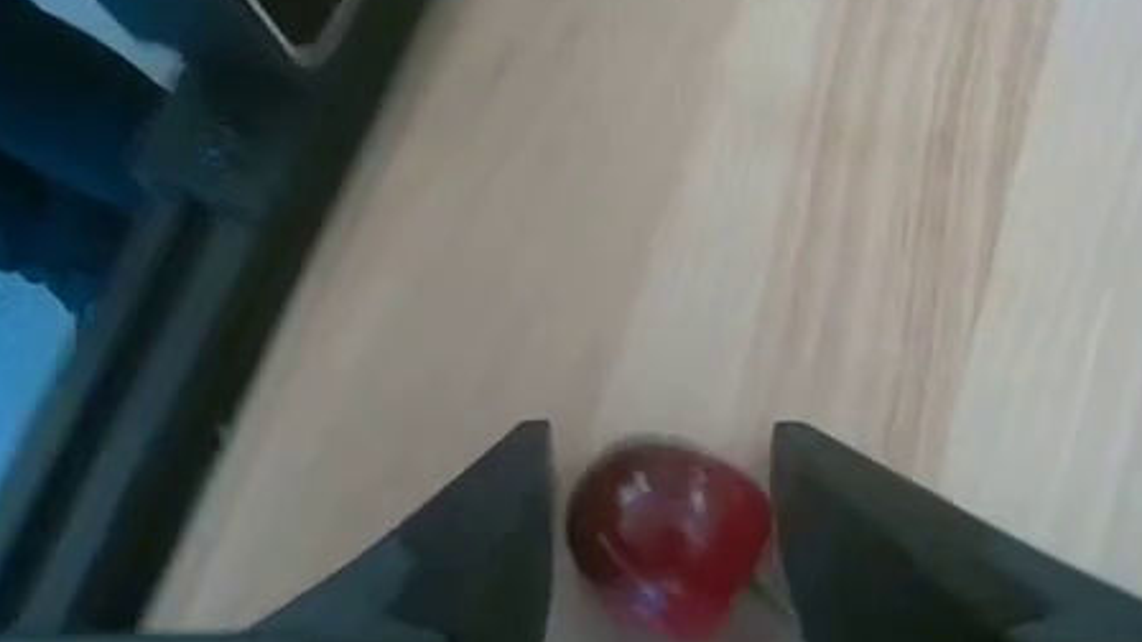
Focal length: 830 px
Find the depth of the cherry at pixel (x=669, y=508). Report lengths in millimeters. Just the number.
92

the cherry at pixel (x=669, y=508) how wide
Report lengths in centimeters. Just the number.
2.2

